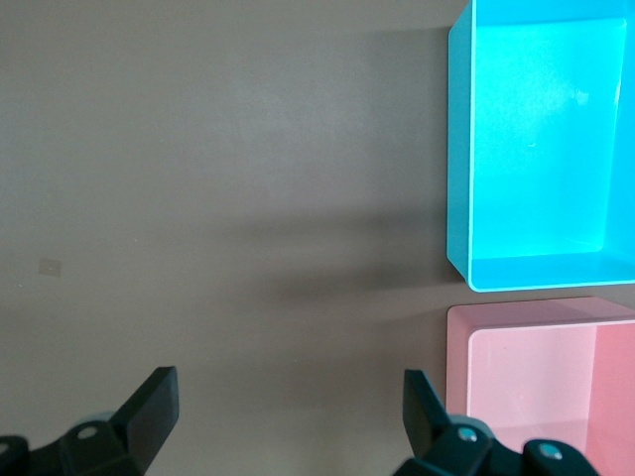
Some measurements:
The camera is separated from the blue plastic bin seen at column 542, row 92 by 49 centimeters.
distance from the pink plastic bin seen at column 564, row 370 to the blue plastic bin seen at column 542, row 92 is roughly 40 centimeters
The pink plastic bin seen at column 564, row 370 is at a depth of 57 centimeters.
